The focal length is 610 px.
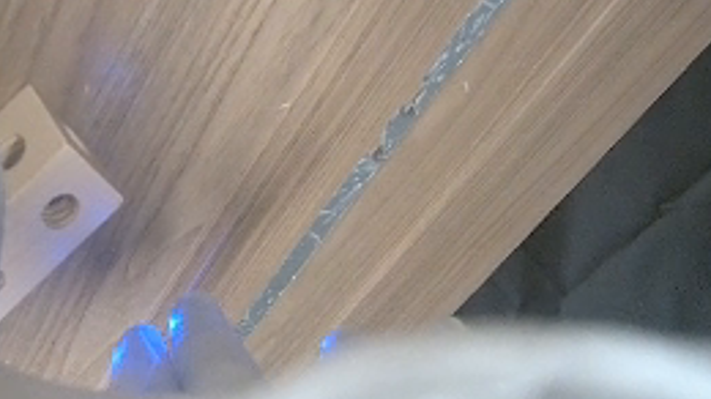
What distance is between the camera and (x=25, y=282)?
0.539ft

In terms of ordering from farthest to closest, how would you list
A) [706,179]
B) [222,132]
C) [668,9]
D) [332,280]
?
[706,179]
[668,9]
[332,280]
[222,132]

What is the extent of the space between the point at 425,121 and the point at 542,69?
8.6cm

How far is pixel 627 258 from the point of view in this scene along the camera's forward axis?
1.685 ft

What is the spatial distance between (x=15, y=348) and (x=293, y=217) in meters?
0.140

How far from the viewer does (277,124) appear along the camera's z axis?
0.252 metres

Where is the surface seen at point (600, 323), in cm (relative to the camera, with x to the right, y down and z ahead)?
(17.9, 9.2, 51.0)

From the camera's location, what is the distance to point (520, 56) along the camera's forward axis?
0.350 meters

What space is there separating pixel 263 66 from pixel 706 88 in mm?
401

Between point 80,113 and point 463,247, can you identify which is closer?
point 80,113

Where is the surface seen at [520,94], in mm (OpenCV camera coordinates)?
(84, -48, 375)

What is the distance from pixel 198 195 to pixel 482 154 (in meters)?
0.202

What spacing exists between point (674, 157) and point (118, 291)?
0.429 meters

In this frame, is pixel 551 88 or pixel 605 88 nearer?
pixel 551 88

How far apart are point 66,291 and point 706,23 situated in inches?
17.66

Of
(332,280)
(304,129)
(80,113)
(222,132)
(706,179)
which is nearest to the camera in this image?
(80,113)

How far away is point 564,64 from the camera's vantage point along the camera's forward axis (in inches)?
15.33

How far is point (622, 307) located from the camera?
508 millimetres

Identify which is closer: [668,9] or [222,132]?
[222,132]

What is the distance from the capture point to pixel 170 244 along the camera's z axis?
0.248m

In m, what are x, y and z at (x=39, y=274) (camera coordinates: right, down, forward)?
(-0.095, 0.019, 0.167)

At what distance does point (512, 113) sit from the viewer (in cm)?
38.4

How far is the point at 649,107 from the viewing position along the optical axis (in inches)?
20.87
